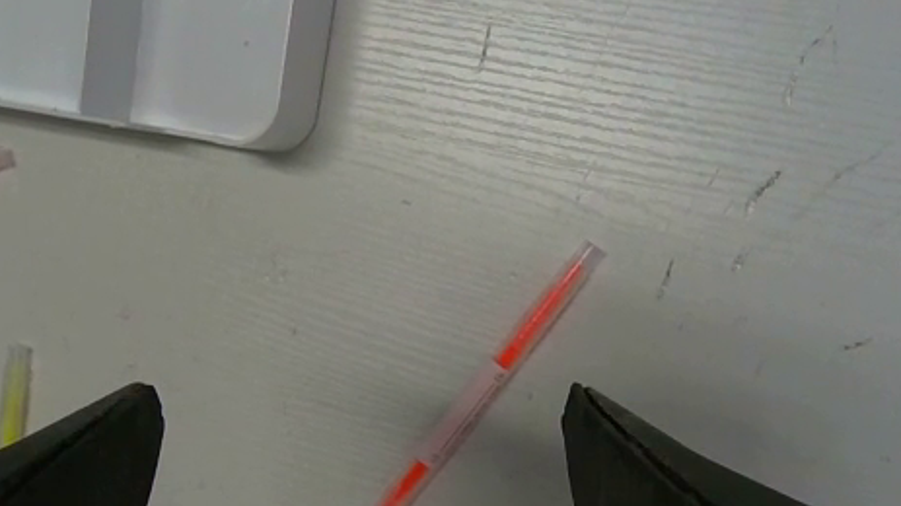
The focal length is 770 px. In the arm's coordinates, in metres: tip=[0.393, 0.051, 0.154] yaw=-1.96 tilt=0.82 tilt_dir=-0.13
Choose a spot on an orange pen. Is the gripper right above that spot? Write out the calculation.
Orange pen: at (491, 380)
Where the gripper would land: (478, 327)
Offset right in the picture ~ 0.005 m
Offset up in the picture ~ -0.020 m
Picture right, in the arm's axes = (cos(yaw), sin(yaw)) = (cos(-1.96), sin(-1.96)) = (-0.379, -0.925)
Picture up, in the arm's axes = (-sin(yaw), cos(yaw)) = (0.925, -0.379)
Move = offset right * picture right + offset up * picture up = 0.005 * (-0.379, -0.925) + (-0.020) * (0.925, -0.379) = (-0.020, 0.003) m
New position = tip + move = (0.393, 0.051) + (-0.020, 0.003) = (0.373, 0.054) m
Length of the move = sqrt((-0.020)**2 + 0.003**2) = 0.02022 m
Lined up (within 0.02 m)? 0.02022 >= 0.02, so no
